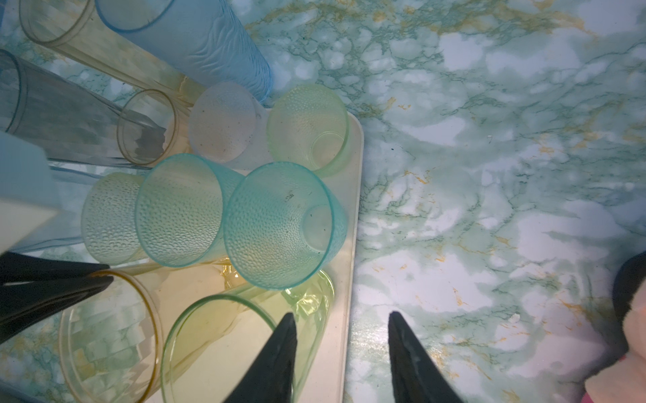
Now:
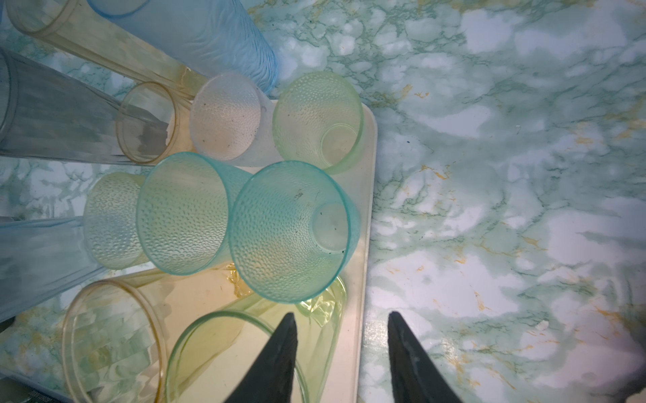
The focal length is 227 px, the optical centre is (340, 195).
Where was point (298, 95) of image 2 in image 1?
[290, 104]
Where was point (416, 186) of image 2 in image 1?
[399, 189]
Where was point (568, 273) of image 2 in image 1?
[536, 269]
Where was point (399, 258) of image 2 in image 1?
[384, 257]
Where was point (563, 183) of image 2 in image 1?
[530, 187]
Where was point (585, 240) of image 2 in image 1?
[550, 239]
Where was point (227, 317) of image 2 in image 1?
[222, 300]
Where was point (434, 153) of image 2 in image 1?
[416, 160]
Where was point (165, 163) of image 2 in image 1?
[165, 163]
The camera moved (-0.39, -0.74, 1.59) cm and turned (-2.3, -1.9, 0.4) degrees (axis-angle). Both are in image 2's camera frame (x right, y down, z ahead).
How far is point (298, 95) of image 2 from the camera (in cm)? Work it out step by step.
Match in image 1: (290, 104)
Lens distortion: small
Corrected for the turn = (290, 104) rotated by (2.3, 1.9, -0.4) degrees = (296, 94)
Parallax in x = 296 − 298 = -2 px, too small to triangulate
Estimated depth ≈ 17.6 cm
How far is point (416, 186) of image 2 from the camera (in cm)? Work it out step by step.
Match in image 1: (399, 189)
Lens distortion: small
Corrected for the turn = (399, 189) rotated by (2.3, 1.9, -0.4) degrees = (407, 179)
Parallax in x = 407 − 416 = -9 px, too small to triangulate
Estimated depth ≈ 23.2 cm
